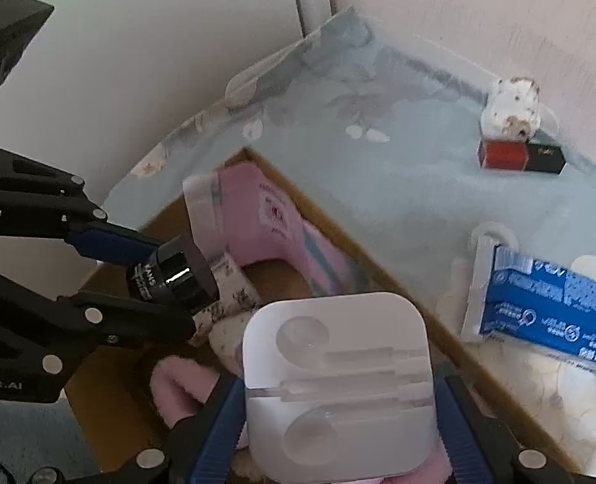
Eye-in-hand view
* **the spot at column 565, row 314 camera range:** 0.21 m
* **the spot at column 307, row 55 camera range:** 0.41 m
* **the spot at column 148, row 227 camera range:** 0.22 m
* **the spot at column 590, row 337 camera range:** 0.20 m
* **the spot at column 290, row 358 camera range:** 0.11 m
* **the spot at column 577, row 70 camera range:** 0.23 m
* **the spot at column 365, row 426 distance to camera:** 0.10 m
